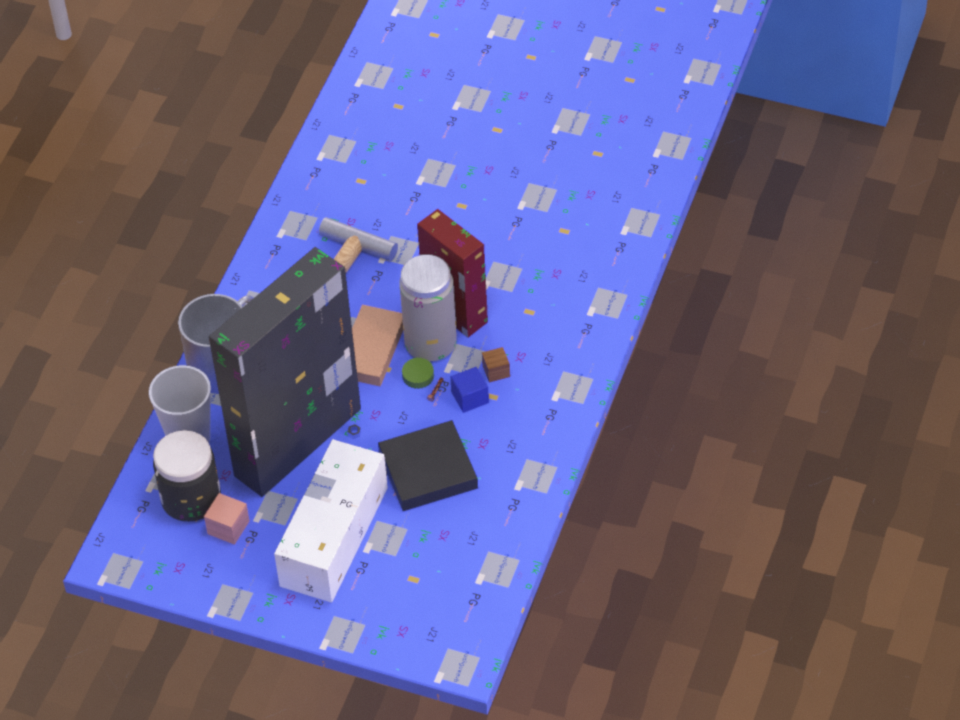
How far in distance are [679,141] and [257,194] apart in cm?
111.8

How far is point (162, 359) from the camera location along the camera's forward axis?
4480mm

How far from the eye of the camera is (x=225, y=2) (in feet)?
16.378

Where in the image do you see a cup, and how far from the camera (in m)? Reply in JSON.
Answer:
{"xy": [182, 400], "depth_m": 3.496}

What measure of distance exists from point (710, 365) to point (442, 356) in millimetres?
967

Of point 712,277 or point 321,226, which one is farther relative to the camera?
point 712,277

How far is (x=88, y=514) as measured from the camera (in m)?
4.292

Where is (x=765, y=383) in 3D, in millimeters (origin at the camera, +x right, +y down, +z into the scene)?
(469, 39, 4408)

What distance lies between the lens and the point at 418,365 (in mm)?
3558

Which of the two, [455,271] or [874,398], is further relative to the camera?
[874,398]

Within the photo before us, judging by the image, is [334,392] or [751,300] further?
[751,300]

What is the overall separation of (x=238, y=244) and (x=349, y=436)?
1188 millimetres

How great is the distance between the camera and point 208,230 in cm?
465.1

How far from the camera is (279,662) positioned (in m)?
4.111

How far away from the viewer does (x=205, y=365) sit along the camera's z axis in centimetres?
351.1

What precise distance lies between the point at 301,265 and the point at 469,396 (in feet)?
1.081

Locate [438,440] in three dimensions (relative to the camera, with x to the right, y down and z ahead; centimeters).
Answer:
(-5.4, 10.4, 346.7)

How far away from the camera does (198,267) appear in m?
4.600
